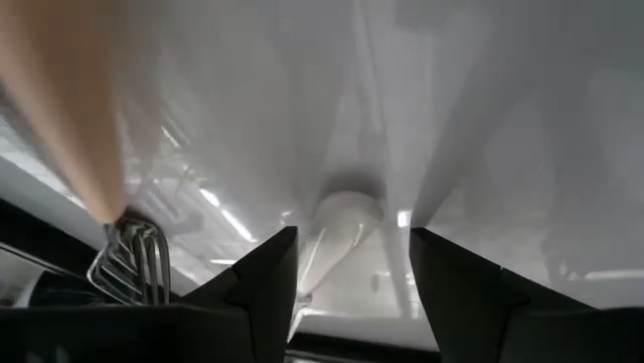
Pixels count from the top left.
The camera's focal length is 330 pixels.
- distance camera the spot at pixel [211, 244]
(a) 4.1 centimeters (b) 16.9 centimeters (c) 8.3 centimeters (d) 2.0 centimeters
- b
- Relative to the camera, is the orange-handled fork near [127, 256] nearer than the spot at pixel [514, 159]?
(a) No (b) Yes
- a
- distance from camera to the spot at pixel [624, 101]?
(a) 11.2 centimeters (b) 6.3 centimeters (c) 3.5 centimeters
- b
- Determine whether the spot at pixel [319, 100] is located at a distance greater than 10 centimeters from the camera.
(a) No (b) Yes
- a
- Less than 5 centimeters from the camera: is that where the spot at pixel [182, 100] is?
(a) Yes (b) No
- b
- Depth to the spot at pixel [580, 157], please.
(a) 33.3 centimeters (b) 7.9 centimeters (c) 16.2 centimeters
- b
